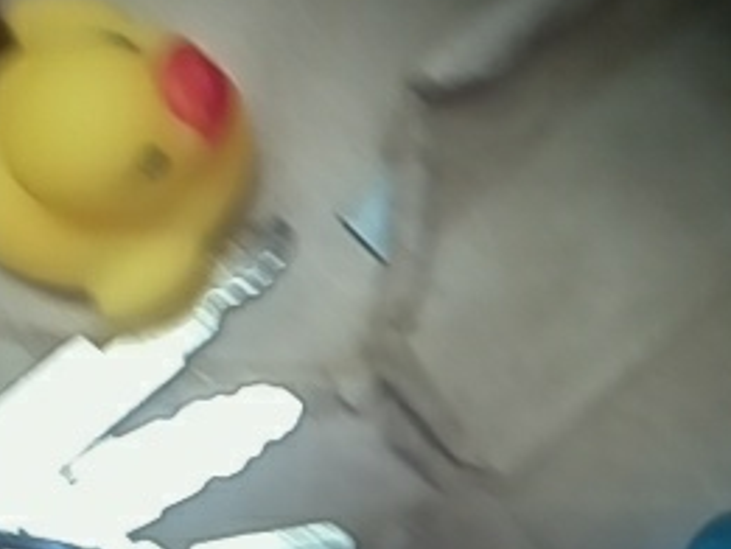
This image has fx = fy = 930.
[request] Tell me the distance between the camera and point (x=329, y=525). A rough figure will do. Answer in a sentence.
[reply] The distance between the camera and point (x=329, y=525) comes out to 106 mm.
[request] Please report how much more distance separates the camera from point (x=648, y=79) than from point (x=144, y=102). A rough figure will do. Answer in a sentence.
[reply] How much farther point (x=648, y=79) is than point (x=144, y=102) from the camera: 33 mm.
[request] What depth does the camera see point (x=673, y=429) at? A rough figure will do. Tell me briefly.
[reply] Point (x=673, y=429) lies at roughly 114 mm from the camera.
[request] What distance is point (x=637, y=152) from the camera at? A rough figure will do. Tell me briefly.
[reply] The camera is separated from point (x=637, y=152) by 115 mm.
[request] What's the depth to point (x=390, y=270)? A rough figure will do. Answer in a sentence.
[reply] The distance between the camera and point (x=390, y=270) comes out to 109 mm.
